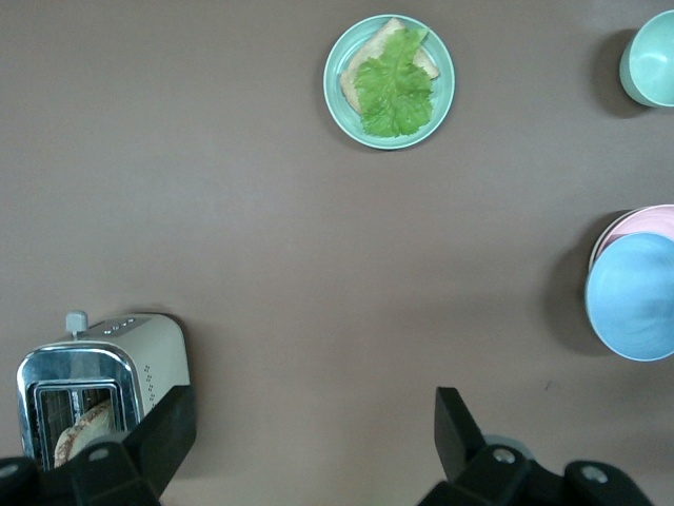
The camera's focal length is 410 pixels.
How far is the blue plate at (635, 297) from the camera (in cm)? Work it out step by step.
Real size: about 19.9 cm
Edges: (629, 234), (629, 358)
Size in pixels = 358 - 234 = 124 px
Depth = focal length * real size / size in pixels = 410 * 19.9 / 124 = 65.8 cm
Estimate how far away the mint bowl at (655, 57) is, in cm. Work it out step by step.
Real size: about 11.5 cm
Edges: (646, 22), (646, 105)
Size in pixels = 105 - 22 = 83 px
Depth = focal length * real size / size in pixels = 410 * 11.5 / 83 = 56.8 cm
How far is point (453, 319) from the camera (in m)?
0.674
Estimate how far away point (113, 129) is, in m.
0.641
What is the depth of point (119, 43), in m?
0.628
